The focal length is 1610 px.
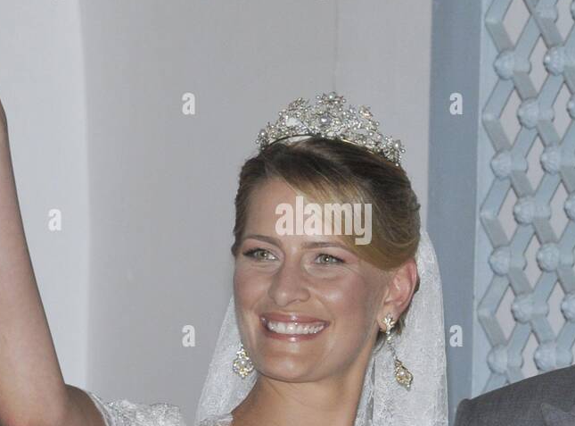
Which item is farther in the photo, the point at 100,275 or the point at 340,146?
the point at 100,275

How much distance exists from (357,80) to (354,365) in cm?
165

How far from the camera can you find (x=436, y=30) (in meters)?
3.97

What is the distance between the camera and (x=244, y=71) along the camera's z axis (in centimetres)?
424

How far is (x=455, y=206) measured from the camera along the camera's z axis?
12.9ft

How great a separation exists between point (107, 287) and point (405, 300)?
1851mm

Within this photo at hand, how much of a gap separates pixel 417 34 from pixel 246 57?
486 mm

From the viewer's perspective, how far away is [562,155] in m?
3.81

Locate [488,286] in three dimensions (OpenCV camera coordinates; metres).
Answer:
(0.49, 0.18, 3.91)

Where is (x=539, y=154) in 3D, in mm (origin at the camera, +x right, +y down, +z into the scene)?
(620, -142, 3960)

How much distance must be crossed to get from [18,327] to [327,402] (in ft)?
2.37

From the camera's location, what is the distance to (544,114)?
385 centimetres

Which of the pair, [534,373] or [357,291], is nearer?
[357,291]

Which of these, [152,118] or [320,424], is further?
[152,118]

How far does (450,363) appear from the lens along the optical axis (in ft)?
12.8

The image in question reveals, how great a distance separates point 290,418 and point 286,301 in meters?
0.21

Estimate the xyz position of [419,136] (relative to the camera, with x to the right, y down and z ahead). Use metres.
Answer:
(0.33, -0.19, 3.99)

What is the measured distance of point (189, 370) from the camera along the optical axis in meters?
4.22

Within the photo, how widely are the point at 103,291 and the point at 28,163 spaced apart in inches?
15.7

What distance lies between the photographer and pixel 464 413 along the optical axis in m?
2.75

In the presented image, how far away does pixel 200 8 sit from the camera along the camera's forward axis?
4263 millimetres
